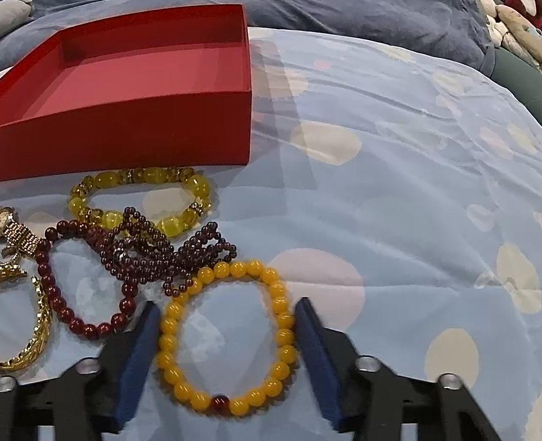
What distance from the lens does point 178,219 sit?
0.143 meters

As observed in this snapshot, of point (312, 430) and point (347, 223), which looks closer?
point (312, 430)

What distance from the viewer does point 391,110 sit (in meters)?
0.236

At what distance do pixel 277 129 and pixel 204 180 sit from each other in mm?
73

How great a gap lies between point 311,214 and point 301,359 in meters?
0.075

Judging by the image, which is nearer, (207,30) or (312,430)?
(312,430)

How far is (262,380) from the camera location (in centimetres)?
10.5

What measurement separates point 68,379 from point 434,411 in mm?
101

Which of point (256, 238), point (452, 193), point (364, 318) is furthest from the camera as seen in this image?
point (452, 193)

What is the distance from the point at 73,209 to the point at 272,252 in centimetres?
11.4

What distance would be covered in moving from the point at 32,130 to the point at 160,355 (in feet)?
0.488

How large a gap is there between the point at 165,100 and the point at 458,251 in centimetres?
18.0

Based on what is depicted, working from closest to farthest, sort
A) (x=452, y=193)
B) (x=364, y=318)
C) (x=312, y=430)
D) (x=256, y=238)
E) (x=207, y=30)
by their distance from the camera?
(x=312, y=430) < (x=364, y=318) < (x=256, y=238) < (x=452, y=193) < (x=207, y=30)

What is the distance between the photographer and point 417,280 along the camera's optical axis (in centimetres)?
13.7

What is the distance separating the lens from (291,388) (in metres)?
0.104

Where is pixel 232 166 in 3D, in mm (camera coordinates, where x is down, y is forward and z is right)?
(-32, 175, -22)

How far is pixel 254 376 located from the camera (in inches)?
4.17

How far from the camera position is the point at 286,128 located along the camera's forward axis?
0.662 ft

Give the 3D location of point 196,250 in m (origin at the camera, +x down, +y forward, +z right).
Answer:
(0.013, 0.130, -0.033)

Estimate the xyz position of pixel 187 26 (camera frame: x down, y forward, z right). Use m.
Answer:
(-0.232, 0.290, -0.089)

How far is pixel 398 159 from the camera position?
194 millimetres

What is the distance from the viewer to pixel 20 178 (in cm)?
15.9

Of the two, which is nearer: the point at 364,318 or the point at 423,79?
the point at 364,318
